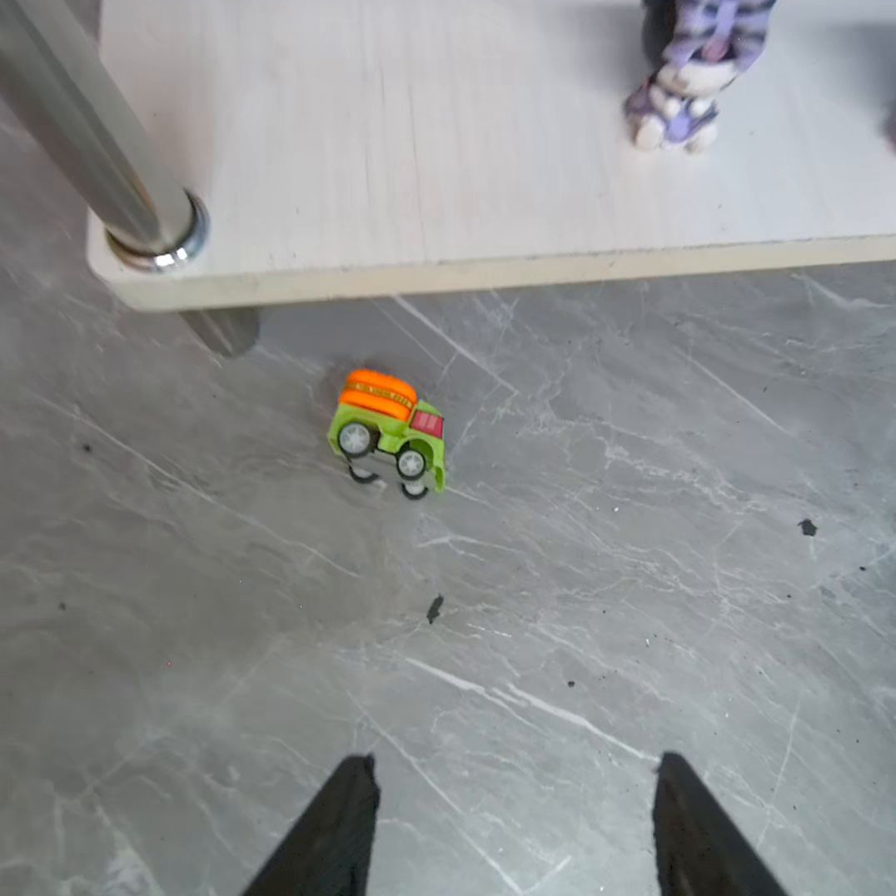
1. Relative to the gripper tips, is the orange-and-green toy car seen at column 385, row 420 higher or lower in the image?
Higher.
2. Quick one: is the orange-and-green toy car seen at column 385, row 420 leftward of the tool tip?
Yes.
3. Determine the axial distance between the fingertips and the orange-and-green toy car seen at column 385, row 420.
139 mm.
